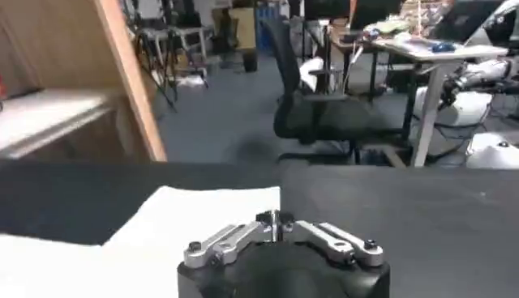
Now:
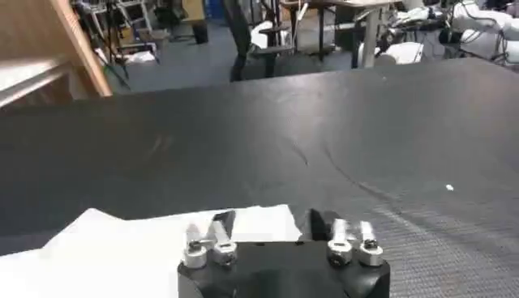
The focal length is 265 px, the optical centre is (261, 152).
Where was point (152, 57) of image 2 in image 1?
[202, 82]
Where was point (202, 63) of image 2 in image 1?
[248, 92]
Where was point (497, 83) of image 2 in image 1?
out of view
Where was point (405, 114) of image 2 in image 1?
out of view
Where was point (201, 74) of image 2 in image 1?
[246, 103]
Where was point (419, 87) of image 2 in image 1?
out of view
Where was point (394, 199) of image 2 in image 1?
out of view
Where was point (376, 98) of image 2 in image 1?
[477, 237]
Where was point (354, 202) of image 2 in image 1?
out of view
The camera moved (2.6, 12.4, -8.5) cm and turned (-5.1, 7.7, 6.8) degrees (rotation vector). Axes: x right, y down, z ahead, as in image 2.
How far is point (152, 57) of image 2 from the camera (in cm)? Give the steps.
Match in image 1: (202, 82)
Lens distortion: small
With the camera's turn undone = (202, 82) rotated by (5.1, -7.7, -6.8) degrees = (151, 63)
Shift in y = 63 - 57 = 6 px, too small to triangulate
Depth ≈ 417.6 cm
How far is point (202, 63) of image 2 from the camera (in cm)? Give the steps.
Match in image 1: (248, 92)
Lens distortion: small
With the camera's turn undone = (248, 92) rotated by (5.1, -7.7, -6.8) degrees = (202, 70)
Shift in y = 70 - 63 = 7 px, too small to triangulate
Depth ≈ 378.0 cm
